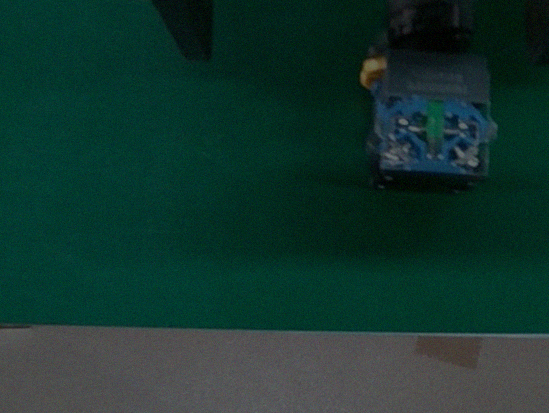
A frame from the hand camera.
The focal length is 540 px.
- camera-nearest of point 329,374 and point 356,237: point 356,237
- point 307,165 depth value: 18.2 centimetres
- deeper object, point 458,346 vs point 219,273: point 458,346
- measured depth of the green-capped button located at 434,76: 15.3 centimetres
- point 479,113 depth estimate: 15.1 centimetres
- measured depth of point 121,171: 18.5 centimetres
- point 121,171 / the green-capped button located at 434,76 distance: 10.5 centimetres
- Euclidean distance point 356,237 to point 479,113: 5.5 centimetres
